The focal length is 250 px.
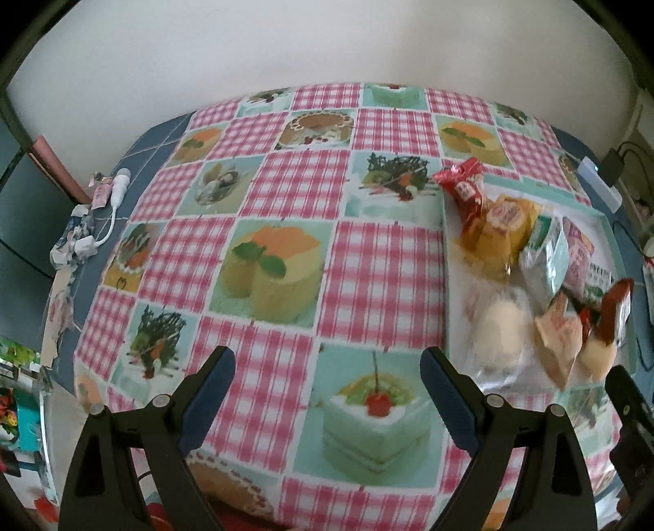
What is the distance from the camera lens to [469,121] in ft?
1.02

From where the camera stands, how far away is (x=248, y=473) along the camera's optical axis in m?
0.16

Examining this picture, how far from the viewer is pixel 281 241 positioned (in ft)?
0.85

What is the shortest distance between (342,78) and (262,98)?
0.17m

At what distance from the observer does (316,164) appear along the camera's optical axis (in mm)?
306

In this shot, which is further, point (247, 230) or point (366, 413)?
point (247, 230)

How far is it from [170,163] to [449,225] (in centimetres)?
49.1

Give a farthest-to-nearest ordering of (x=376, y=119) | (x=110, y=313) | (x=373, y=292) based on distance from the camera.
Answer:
(x=376, y=119) > (x=110, y=313) > (x=373, y=292)

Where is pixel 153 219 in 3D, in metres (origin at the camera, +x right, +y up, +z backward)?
(-0.272, 0.098, -0.323)

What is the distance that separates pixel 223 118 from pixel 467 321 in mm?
542

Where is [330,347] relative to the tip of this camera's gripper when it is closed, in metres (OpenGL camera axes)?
(0.004, -0.022, -0.078)

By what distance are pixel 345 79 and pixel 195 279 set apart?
18.48 inches

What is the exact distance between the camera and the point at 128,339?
239 mm

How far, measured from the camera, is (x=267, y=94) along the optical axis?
396 millimetres

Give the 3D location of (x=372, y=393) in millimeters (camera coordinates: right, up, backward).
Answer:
(38, -91, -187)

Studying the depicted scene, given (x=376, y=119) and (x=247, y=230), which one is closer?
(x=247, y=230)

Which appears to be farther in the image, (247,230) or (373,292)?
(247,230)

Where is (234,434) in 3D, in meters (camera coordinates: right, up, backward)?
(-0.079, -0.133, -0.179)

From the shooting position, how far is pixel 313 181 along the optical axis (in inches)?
11.53

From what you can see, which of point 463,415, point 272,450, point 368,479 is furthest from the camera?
point 272,450

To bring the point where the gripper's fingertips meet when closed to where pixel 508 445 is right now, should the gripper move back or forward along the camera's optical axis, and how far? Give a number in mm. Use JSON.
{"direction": "back", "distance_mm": 85}

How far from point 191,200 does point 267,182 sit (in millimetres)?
124

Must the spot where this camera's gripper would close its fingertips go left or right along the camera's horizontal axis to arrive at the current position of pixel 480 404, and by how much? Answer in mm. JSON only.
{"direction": "right", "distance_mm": 51}

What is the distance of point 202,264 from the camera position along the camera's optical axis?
0.27 metres

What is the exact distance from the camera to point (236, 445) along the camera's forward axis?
0.569ft

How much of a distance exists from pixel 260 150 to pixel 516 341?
0.40 metres

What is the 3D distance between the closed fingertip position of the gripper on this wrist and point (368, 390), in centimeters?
8.6
